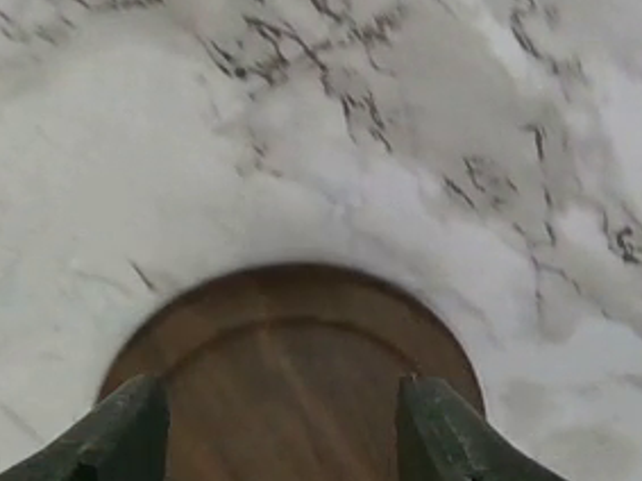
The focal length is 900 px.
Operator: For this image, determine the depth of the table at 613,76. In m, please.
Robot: In this image, the depth of the table at 613,76 is roughly 0.185 m.
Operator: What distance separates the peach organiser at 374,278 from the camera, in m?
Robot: I can't spot any peach organiser.
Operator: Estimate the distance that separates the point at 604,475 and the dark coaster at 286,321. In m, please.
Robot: The actual distance between the point at 604,475 and the dark coaster at 286,321 is close to 0.092 m.
